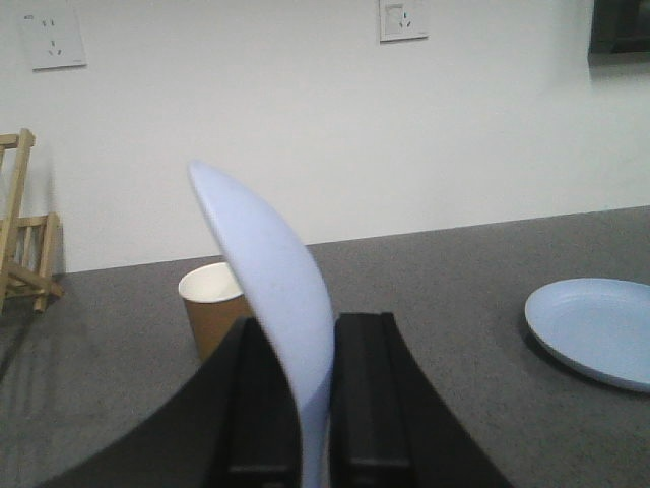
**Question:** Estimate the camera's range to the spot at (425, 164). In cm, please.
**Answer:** The distance from the camera to the spot at (425, 164) comes out to 94.4 cm.

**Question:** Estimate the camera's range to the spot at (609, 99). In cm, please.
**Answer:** The distance from the camera to the spot at (609, 99) comes out to 94.3 cm.

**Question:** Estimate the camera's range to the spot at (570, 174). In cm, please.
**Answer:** The distance from the camera to the spot at (570, 174) comes out to 98.8 cm.

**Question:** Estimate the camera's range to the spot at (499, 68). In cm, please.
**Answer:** The distance from the camera to the spot at (499, 68) comes out to 89.8 cm.

